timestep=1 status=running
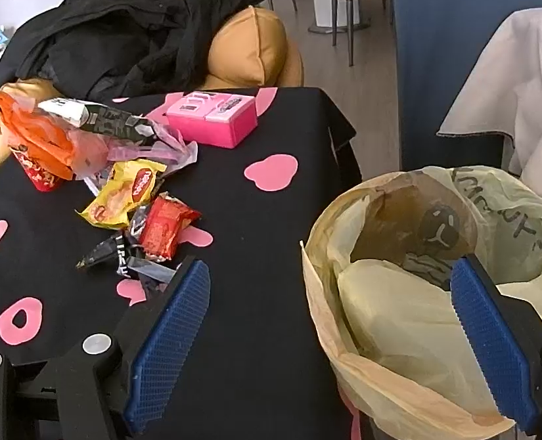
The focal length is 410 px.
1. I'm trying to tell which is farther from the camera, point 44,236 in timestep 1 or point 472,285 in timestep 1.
point 44,236 in timestep 1
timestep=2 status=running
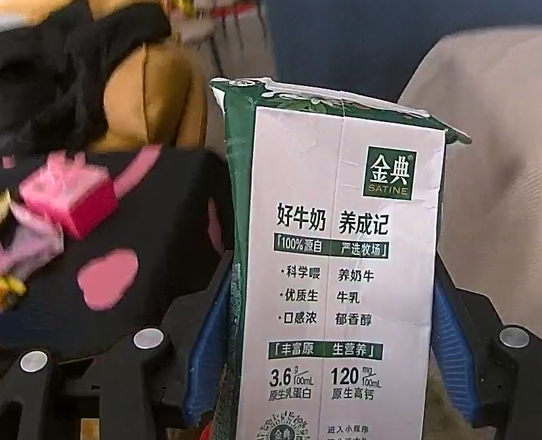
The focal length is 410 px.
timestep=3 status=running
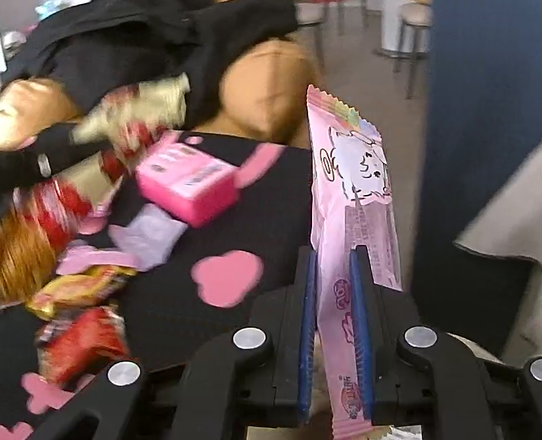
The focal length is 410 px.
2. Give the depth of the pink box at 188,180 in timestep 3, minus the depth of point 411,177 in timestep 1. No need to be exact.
8 centimetres
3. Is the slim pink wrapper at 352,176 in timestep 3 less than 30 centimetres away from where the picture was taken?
yes
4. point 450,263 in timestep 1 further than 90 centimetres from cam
no
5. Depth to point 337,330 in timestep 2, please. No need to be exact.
~10 centimetres
